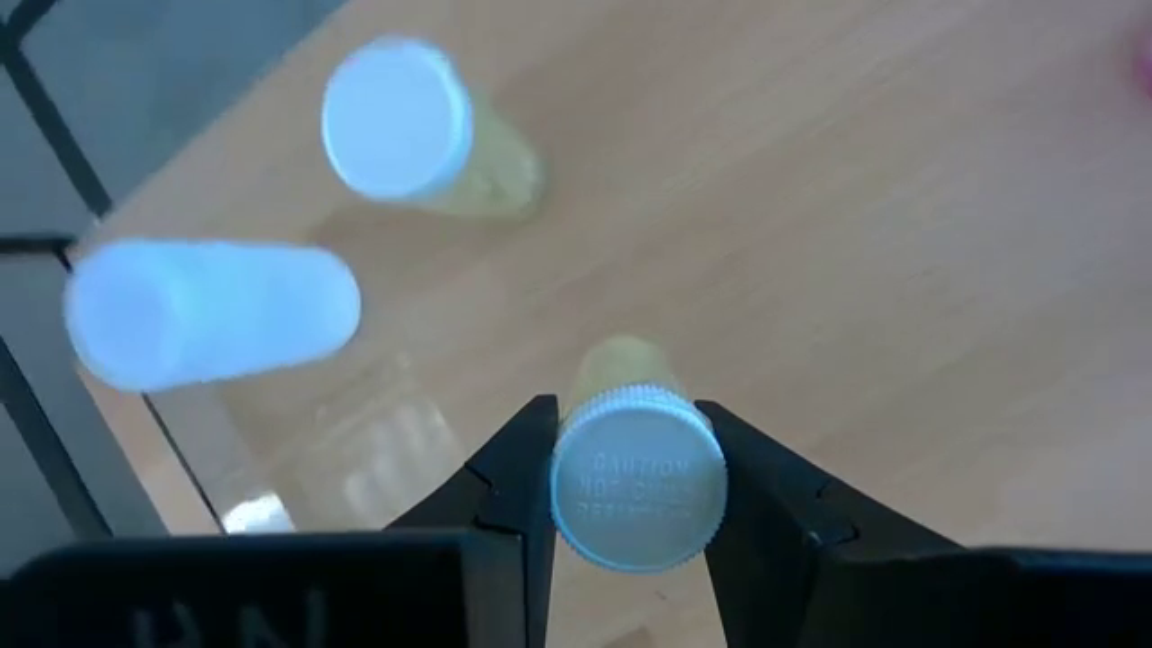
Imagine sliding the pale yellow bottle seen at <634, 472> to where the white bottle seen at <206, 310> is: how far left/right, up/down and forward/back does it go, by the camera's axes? 0.084 metres to the left, 0.024 metres up, 0.034 metres forward
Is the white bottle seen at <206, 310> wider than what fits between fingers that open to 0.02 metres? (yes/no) Yes
